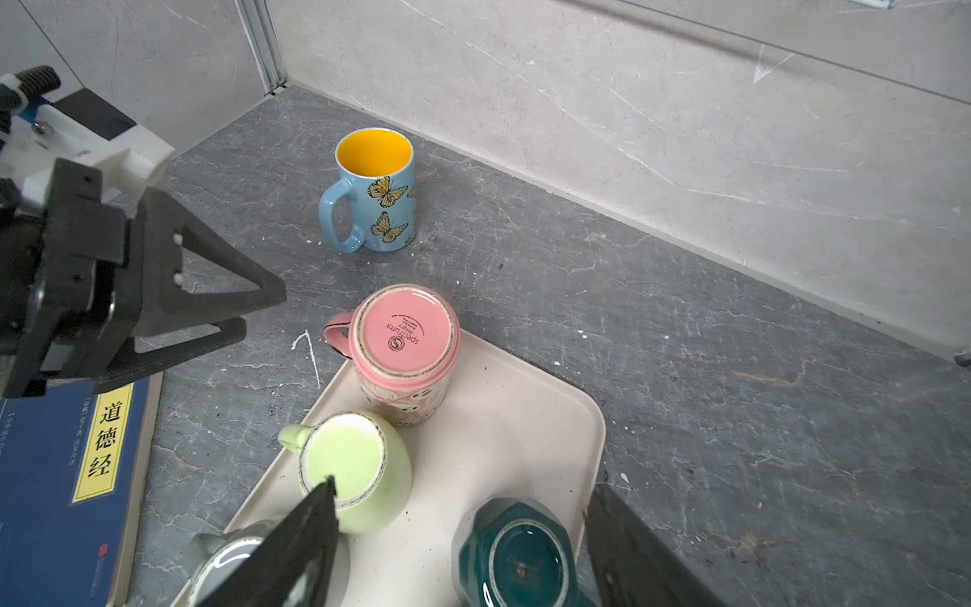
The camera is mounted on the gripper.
Sweeping the light green mug seen at (349,462) farther from the dark teal mug seen at (517,557): fingers go on which side of the light green mug seen at (349,462), left or right, in the camera view?
Right

A curtain is lowered over the photo from its top edge. Which of the blue butterfly mug seen at (375,189) or the dark teal mug seen at (517,557) gets covered first?
The blue butterfly mug

If the image were rotated 180 degrees, which side of the light green mug seen at (349,462) would the dark teal mug seen at (517,557) be on, left or right?
Left

Suppose the gripper grabbed at its current spot and missed the pink mug seen at (404,341); from the camera's view, was the pink mug seen at (404,341) to the right or left of the miss?
Left

